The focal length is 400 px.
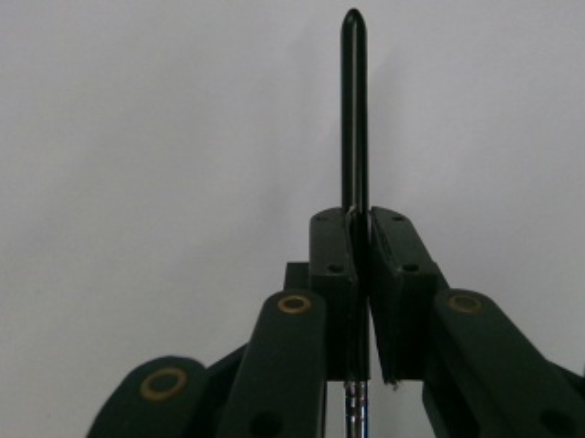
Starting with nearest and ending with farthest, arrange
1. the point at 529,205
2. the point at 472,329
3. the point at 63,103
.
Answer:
the point at 472,329 → the point at 529,205 → the point at 63,103

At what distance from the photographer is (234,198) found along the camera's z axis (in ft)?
0.464

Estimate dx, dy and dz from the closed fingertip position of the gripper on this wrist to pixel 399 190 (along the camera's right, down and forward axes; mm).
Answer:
(21, -16, 25)

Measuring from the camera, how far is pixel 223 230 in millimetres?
140

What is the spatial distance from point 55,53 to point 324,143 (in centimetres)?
11.1

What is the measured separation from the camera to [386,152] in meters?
0.140

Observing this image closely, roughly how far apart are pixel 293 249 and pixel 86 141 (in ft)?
0.285

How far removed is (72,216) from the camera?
14.5 centimetres

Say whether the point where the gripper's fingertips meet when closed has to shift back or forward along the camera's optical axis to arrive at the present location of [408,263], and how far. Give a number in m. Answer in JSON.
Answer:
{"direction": "back", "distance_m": 0.037}

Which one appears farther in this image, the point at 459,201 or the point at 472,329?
the point at 459,201

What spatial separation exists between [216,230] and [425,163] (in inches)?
3.04

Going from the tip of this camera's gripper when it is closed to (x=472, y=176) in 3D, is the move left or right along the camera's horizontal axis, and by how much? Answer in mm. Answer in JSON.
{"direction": "right", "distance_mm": 47}

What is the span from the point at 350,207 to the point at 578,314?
3.71 inches

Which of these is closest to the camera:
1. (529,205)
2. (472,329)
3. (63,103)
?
(472,329)

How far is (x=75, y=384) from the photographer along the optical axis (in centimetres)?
13.4

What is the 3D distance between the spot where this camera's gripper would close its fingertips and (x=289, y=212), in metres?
0.034

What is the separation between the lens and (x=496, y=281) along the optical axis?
129 millimetres

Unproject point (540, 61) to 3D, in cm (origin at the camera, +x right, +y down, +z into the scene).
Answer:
(9.3, -5.9, 14.2)

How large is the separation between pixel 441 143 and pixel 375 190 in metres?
0.030

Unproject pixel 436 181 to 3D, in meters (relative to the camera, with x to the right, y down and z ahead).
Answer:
(0.051, -0.013, 0.137)

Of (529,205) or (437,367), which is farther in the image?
(529,205)

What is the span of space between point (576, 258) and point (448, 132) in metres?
0.061

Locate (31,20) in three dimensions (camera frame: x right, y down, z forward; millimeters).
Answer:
(-103, -79, 161)

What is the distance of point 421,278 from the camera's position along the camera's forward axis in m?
0.071

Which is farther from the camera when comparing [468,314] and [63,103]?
[63,103]

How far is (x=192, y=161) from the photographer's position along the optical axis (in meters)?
0.145

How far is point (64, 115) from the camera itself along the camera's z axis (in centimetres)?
15.3
